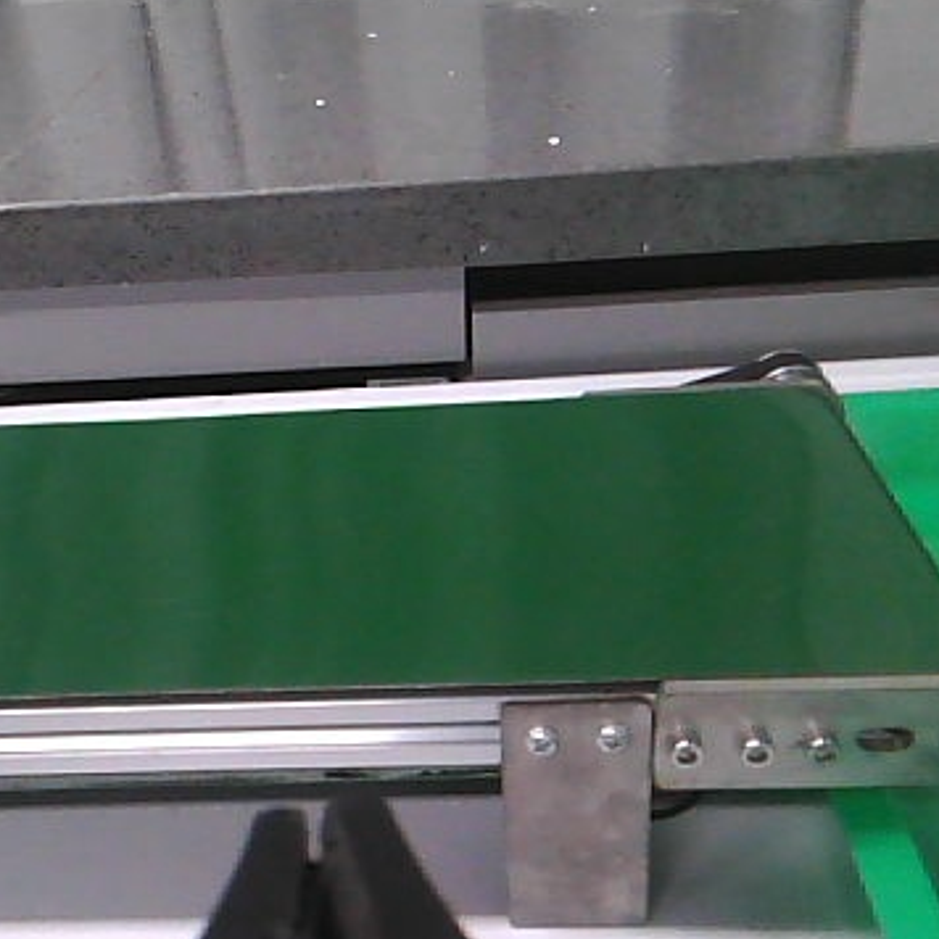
What width must the gripper clear to close on the metal bracket at (576, 755)?
=> About 1.3 inches.
Let me know the depth of the metal bracket at (576, 755).
=> About 11.4 inches.
